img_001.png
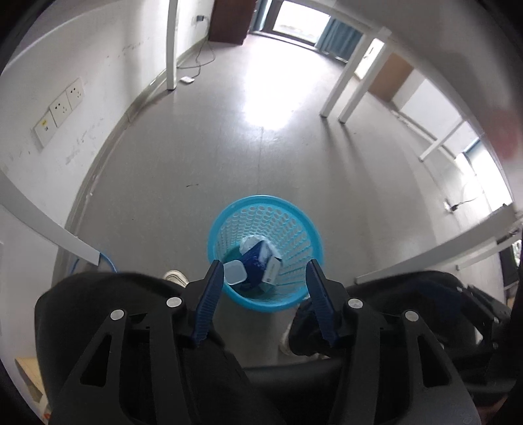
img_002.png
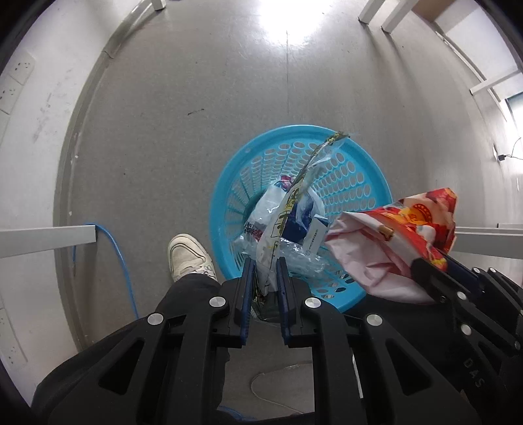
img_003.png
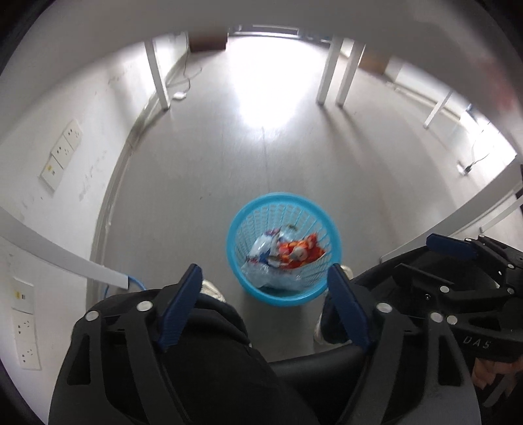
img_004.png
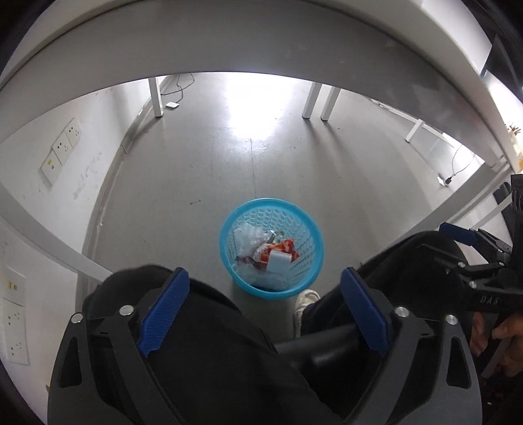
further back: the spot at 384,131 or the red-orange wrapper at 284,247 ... The spot at 384,131.
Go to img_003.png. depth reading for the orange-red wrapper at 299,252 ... 20.1 inches.
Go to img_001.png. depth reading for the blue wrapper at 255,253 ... 23.3 inches.
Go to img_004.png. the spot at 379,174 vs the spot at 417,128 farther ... The spot at 417,128.
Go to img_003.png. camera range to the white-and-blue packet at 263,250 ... 20.0 inches.
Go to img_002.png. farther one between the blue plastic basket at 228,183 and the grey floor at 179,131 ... The grey floor.
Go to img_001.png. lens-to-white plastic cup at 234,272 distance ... 20.3 inches.
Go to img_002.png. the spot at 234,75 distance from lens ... 19.1 inches.
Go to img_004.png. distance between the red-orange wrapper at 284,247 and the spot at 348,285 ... 19.0 inches.
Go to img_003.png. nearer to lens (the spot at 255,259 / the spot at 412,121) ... The spot at 255,259.
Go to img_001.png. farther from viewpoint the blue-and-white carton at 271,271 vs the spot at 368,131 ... The spot at 368,131.
